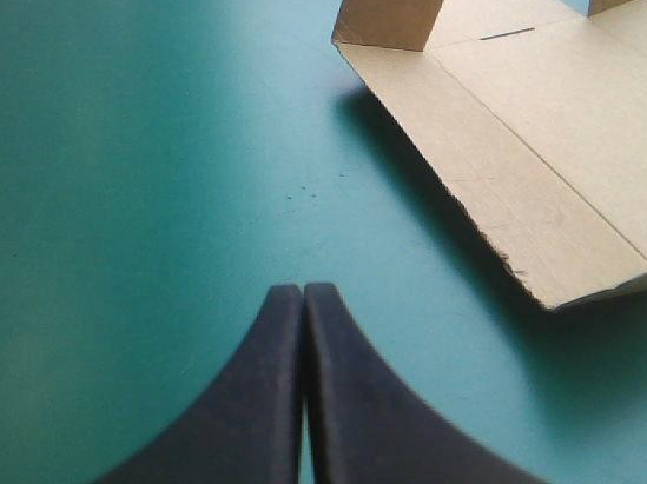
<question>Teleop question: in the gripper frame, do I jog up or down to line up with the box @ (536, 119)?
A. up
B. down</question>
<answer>B</answer>
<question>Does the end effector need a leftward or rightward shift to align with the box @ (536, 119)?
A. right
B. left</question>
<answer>A</answer>
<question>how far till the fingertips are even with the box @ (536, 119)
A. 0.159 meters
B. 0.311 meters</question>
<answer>B</answer>
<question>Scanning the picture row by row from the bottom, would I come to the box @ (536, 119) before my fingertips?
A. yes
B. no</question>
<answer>B</answer>
